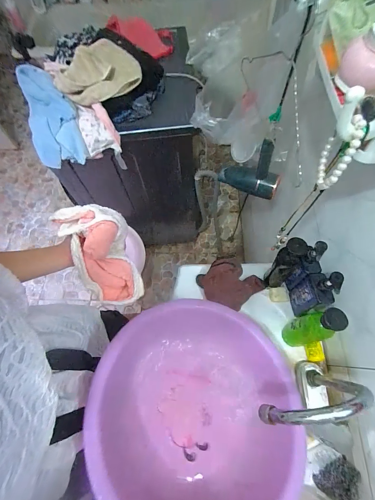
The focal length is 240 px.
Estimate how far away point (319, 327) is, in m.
0.466
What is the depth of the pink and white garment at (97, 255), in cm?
45.1
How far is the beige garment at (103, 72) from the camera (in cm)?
78.6
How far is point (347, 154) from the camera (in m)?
0.294
